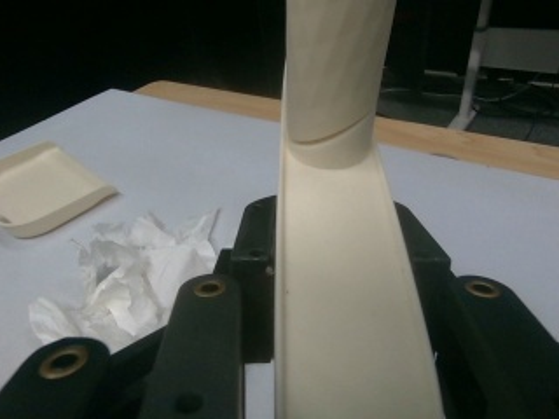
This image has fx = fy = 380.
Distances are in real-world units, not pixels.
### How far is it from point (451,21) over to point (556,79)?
about 0.595 m

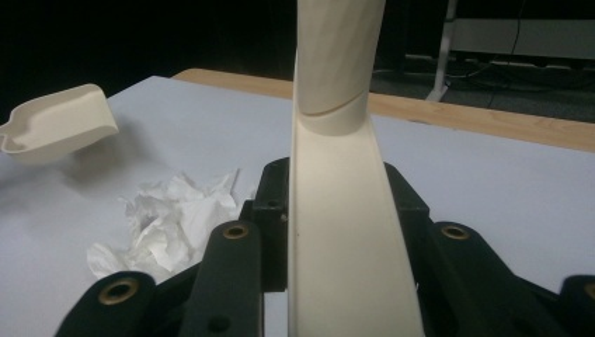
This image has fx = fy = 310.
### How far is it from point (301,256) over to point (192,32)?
about 1.587 m

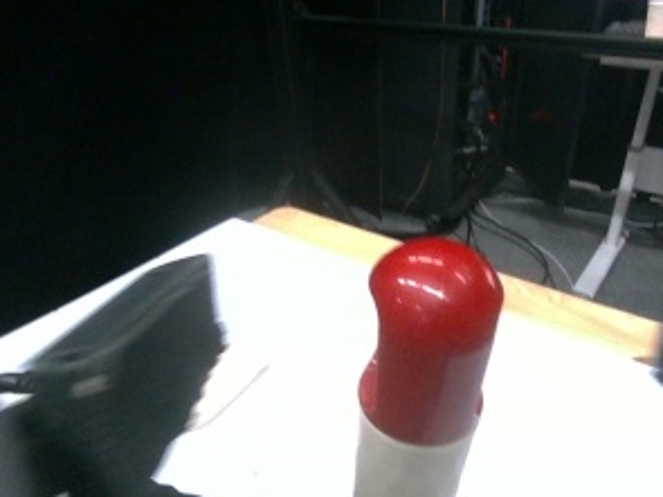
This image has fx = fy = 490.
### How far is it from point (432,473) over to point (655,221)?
about 2.090 m

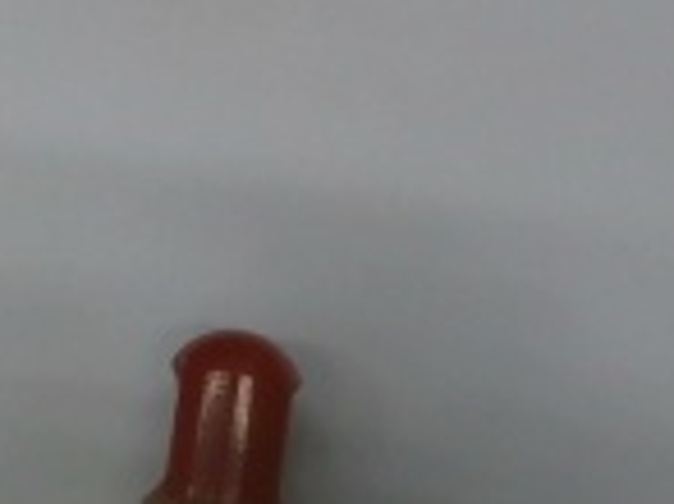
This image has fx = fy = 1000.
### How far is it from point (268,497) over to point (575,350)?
about 0.068 m

